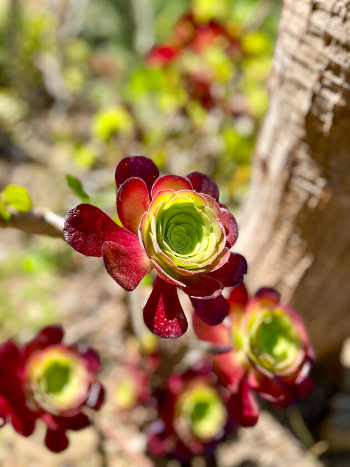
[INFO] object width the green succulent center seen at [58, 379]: 0.046 m
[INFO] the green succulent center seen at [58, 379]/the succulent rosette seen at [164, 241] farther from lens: the green succulent center
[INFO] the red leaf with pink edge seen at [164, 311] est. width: 0.023 m
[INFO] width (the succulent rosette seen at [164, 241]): 0.098 m
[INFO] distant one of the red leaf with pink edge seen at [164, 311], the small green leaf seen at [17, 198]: the small green leaf
